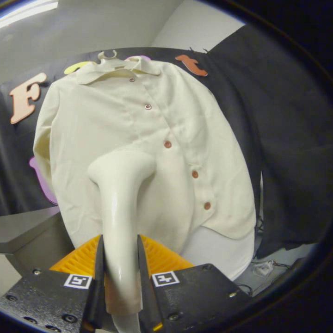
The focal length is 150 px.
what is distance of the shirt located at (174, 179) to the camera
28.2 cm
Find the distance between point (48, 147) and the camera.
22.1 cm
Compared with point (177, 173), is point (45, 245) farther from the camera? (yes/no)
no
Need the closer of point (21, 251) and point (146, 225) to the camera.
point (21, 251)
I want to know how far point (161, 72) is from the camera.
35.5 cm
